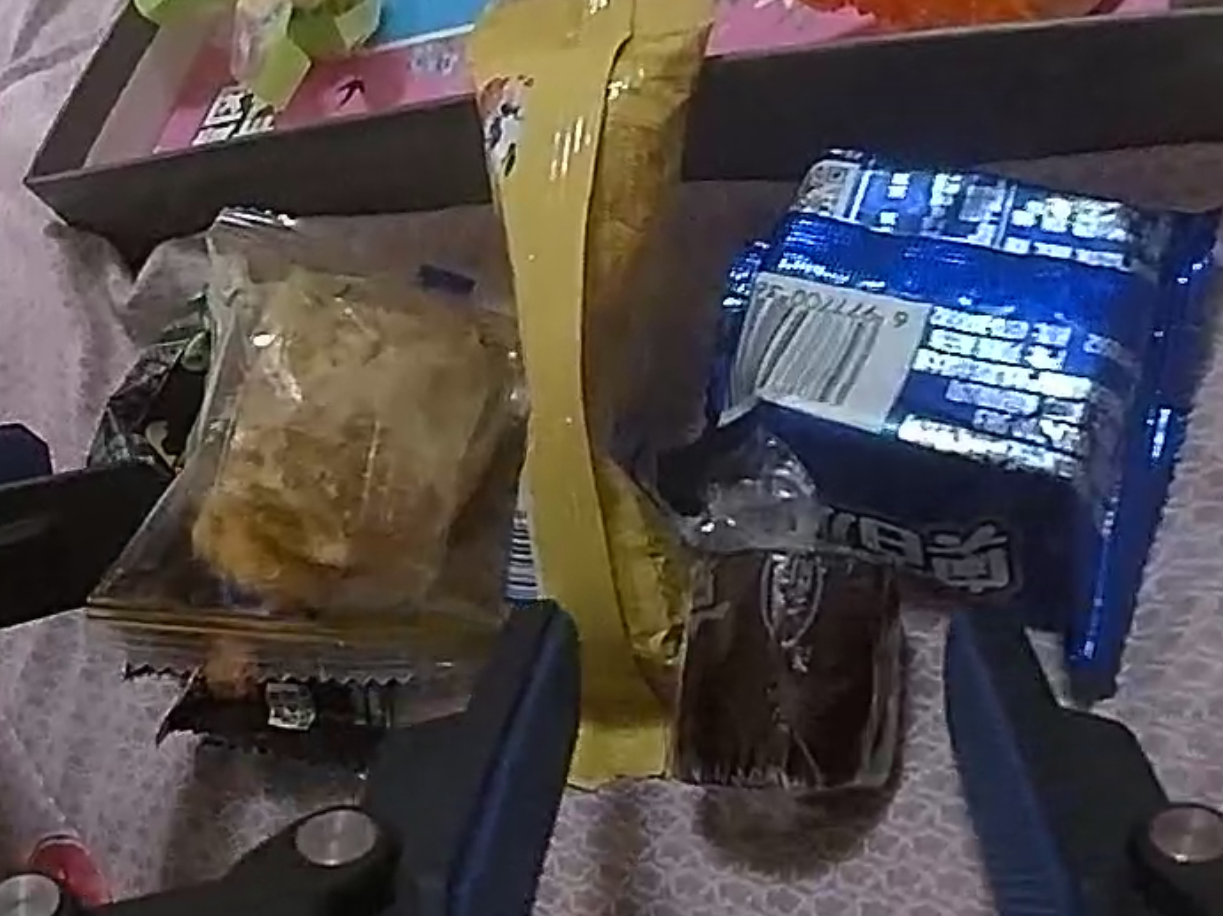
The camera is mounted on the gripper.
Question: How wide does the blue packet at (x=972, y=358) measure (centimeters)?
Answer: Approx. 6.1 cm.

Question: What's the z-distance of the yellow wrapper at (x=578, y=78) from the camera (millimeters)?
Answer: Approx. 149 mm.

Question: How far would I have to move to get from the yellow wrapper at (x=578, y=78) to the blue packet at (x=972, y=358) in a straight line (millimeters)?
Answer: Approx. 67 mm.

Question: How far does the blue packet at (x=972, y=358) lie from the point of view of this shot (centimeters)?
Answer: Approx. 13.3 cm.

